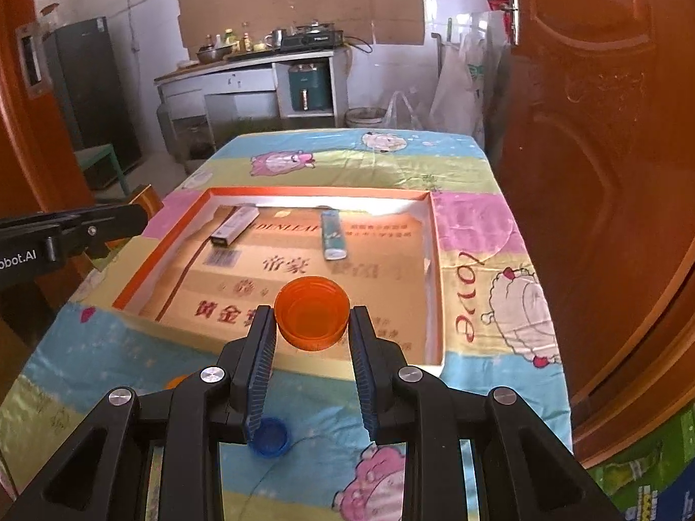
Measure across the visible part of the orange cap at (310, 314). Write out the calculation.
Actual size ≈ 3.1 cm
Edges: (303, 350), (318, 276)
Size in pixels = √((318 - 303)² + (350 - 276)²) = 76 px
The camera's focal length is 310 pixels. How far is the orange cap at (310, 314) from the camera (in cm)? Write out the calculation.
Depth = focal length × actual size / size in pixels = 310 × 3.1 / 76 = 12.6 cm
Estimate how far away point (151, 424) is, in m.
0.057
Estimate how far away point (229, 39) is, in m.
1.878
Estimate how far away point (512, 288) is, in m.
0.262
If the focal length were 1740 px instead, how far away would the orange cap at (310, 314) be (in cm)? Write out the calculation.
Depth = focal length × actual size / size in pixels = 1740 × 3.1 / 76 = 71.0 cm
